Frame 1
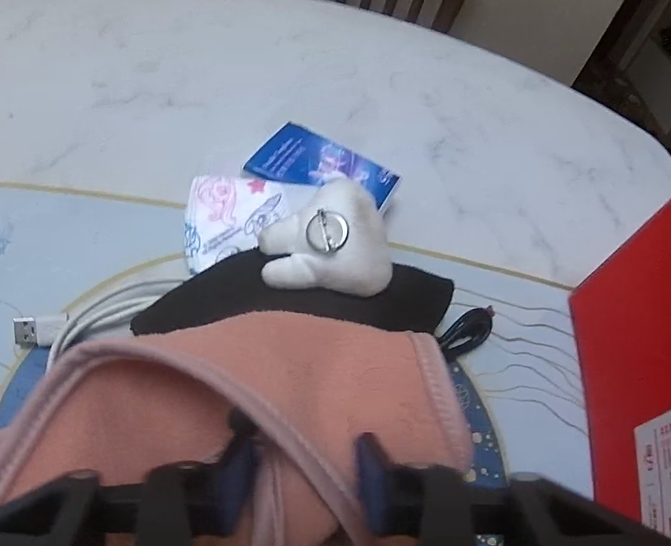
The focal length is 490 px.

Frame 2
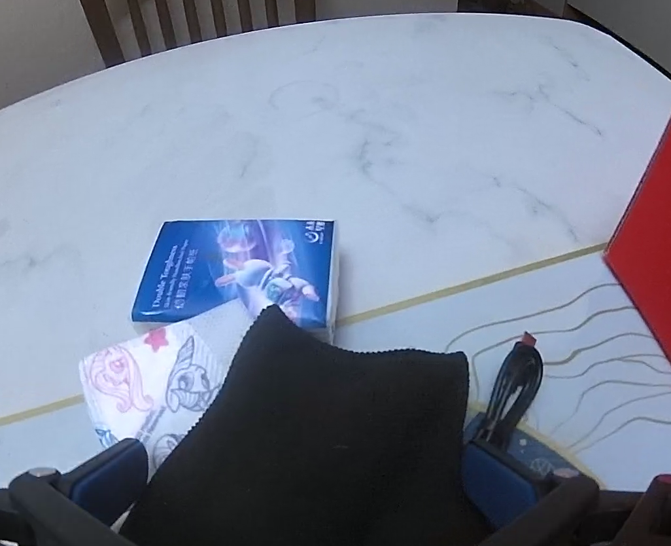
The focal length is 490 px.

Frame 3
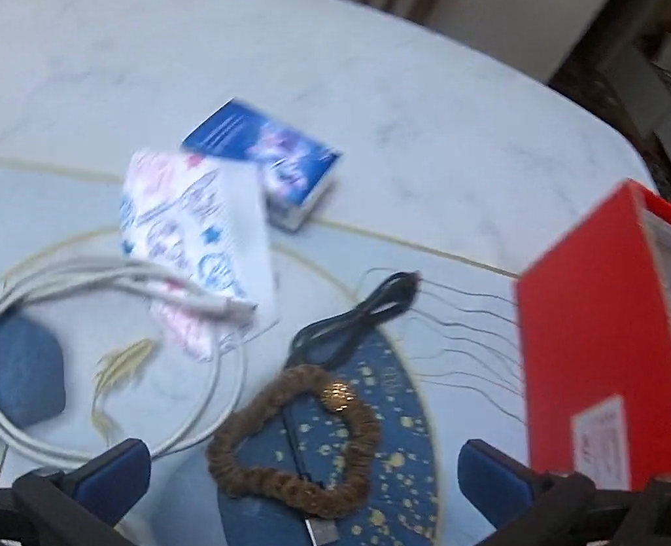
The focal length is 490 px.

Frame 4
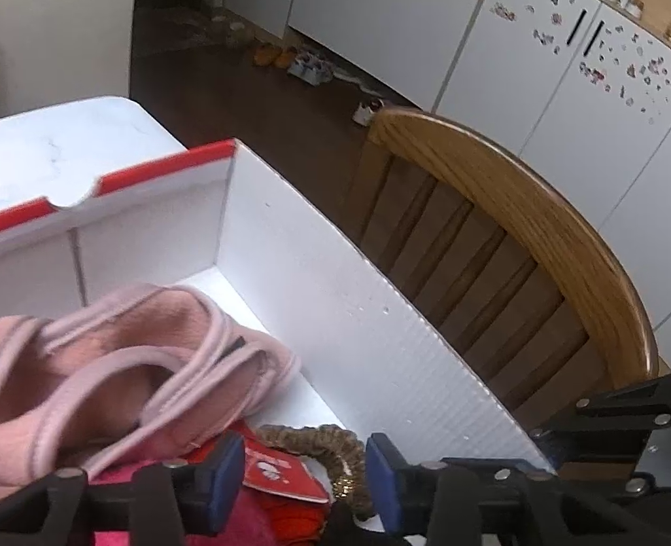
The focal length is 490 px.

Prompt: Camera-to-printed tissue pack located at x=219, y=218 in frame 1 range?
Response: 9.1 inches

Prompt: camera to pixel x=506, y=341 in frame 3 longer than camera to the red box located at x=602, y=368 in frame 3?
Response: Yep

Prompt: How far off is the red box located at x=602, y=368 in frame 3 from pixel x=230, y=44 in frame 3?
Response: 12.9 inches

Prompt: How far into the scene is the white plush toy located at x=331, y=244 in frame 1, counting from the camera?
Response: 8.0 inches

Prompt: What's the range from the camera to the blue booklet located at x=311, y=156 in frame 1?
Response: 10.1 inches

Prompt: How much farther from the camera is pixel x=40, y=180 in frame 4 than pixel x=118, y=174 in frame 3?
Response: 4.2 inches

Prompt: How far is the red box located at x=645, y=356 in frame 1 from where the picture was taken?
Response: 8.0 inches

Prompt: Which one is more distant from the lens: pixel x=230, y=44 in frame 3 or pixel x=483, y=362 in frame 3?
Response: Pixel x=230, y=44 in frame 3

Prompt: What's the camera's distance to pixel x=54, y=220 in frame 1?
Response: 9.1 inches

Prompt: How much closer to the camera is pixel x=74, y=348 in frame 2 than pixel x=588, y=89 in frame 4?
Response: 47.5 inches

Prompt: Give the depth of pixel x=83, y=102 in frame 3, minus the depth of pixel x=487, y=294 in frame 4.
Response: -14.1 inches

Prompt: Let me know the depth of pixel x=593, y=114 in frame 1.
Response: 17.6 inches

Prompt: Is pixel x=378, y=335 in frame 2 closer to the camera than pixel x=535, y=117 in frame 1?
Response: Yep

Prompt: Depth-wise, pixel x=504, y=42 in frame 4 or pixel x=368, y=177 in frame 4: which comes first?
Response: Pixel x=368, y=177 in frame 4

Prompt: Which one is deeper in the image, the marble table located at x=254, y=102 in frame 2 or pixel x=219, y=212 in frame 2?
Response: The marble table located at x=254, y=102 in frame 2

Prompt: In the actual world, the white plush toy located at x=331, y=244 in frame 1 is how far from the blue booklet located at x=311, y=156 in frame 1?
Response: 2.9 inches

